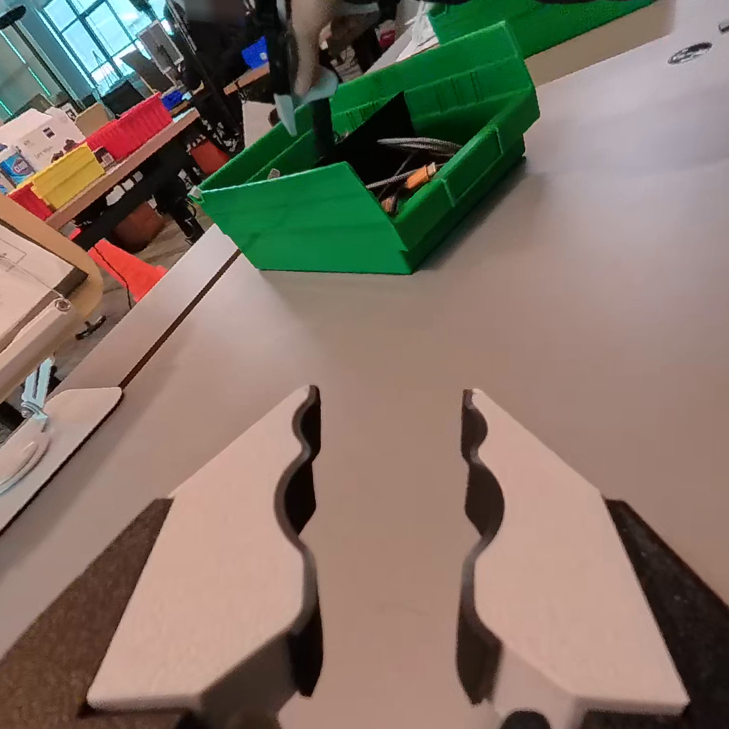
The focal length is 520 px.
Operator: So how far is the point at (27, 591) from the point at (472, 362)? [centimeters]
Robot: Approximately 35.4 cm.
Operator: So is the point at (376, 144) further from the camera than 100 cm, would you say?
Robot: no
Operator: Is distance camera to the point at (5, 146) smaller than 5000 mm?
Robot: yes
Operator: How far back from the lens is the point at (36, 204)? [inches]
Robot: Depth: 73.7 in.
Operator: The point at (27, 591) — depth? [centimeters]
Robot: I'd estimate 36.5 cm.
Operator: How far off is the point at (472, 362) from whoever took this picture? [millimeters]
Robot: Depth: 324 mm.
